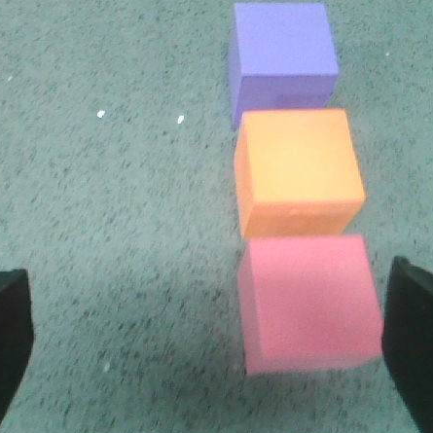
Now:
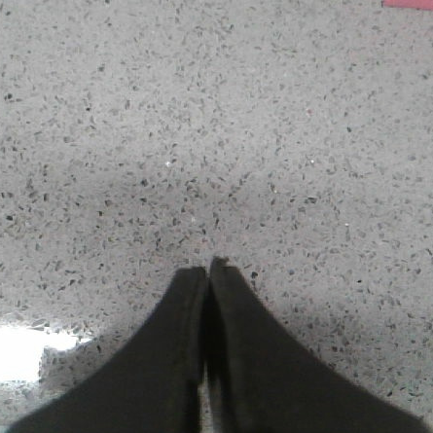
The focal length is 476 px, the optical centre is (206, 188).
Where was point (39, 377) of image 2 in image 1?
out of view
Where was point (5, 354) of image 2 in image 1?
out of view
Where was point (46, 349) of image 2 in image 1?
out of view
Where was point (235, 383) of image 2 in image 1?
on the gripper
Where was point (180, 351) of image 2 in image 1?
on the gripper
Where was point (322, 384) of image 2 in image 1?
on the gripper
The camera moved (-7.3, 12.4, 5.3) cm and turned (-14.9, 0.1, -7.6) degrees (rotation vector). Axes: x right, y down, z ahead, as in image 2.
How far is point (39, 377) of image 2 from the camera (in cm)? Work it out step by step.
Match in image 1: out of view, so can't triangulate
Depth ≈ 18.3 cm
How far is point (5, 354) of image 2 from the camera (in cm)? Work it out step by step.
Match in image 1: out of view, so can't triangulate
Depth ≈ 18.4 cm
